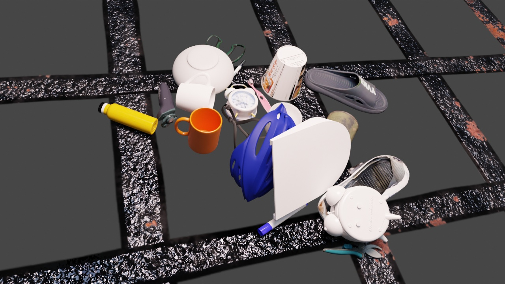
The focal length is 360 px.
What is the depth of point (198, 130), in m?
0.857
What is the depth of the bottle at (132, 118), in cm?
90.8
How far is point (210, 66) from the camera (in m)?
0.994
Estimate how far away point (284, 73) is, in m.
0.990
